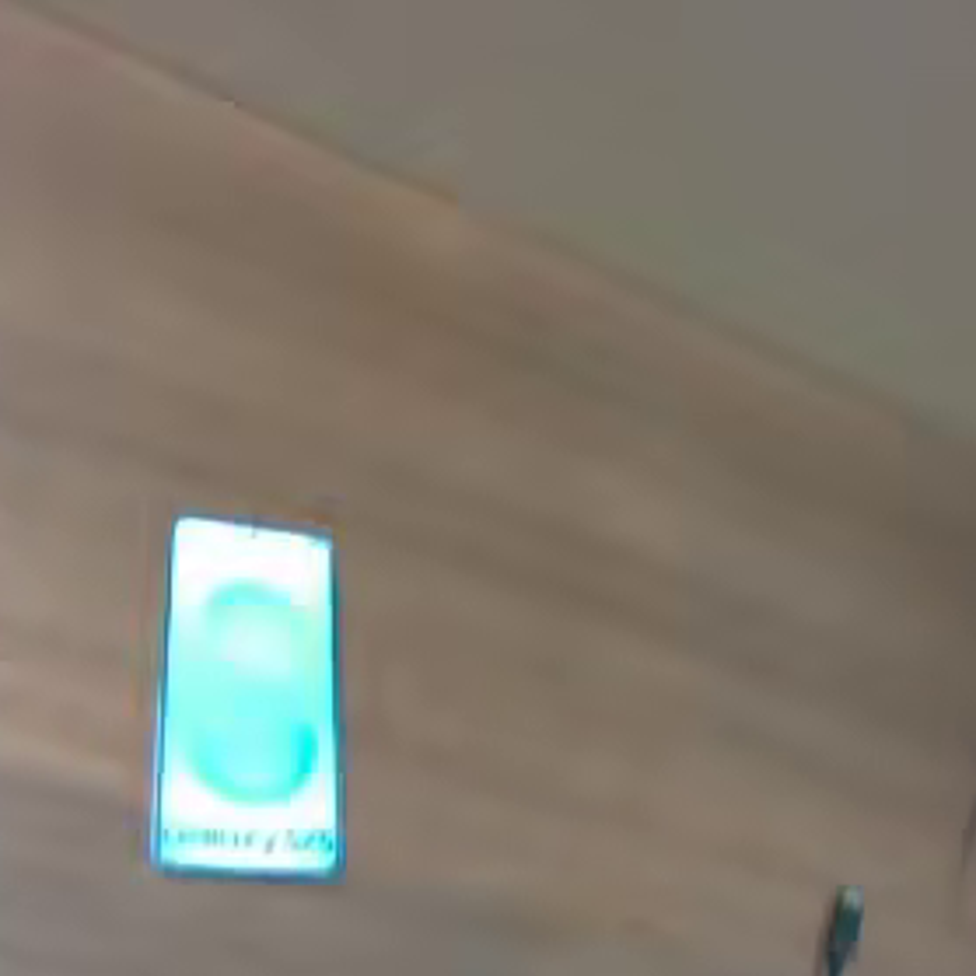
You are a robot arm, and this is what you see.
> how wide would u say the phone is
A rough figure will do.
In reality, the phone is 70 mm wide.
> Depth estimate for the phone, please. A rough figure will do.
The phone lies at roughly 420 mm from the camera.
